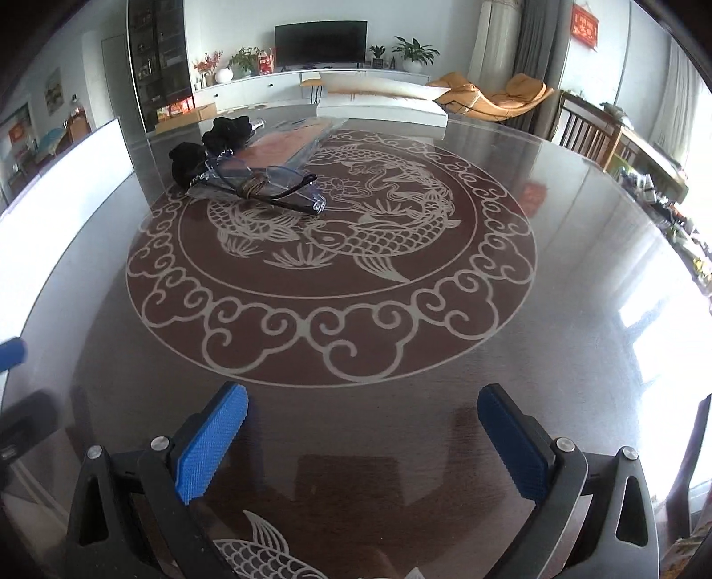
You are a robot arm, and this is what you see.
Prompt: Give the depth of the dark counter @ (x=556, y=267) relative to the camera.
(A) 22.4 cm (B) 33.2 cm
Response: A

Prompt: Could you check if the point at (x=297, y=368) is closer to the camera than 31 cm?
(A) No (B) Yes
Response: B

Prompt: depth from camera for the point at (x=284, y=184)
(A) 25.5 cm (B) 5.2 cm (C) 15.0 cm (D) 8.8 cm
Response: A

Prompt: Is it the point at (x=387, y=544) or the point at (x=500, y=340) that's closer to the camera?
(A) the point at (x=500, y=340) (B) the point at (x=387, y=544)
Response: B

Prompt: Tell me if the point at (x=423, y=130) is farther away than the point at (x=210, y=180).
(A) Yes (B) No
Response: A

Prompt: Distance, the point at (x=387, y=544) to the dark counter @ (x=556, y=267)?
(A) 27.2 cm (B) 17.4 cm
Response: A

